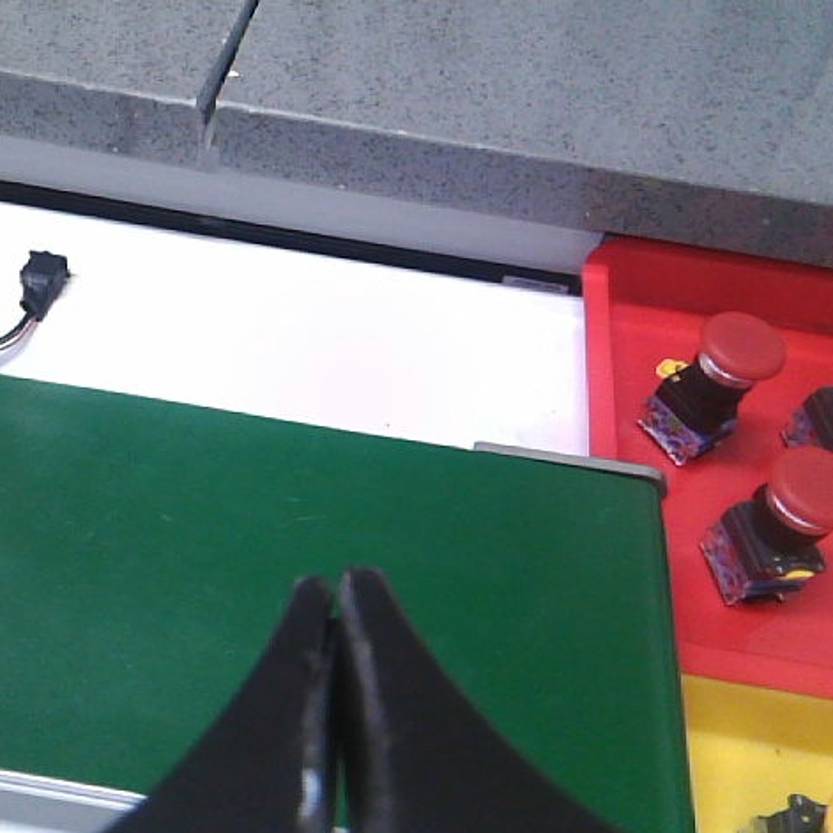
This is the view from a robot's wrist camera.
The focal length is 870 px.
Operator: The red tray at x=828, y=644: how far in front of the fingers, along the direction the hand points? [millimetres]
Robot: Roughly 227 millimetres
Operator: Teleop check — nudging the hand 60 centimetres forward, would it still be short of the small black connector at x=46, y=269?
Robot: No
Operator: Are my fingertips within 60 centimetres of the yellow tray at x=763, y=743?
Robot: Yes
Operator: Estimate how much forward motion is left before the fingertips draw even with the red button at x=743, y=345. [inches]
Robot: Roughly 10.8 inches
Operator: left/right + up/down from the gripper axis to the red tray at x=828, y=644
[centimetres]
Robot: Right by 21.3 centimetres, down by 16.3 centimetres
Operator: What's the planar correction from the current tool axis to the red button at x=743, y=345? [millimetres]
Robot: Right by 177 millimetres, down by 41 millimetres
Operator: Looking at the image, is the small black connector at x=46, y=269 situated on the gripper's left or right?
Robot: Left
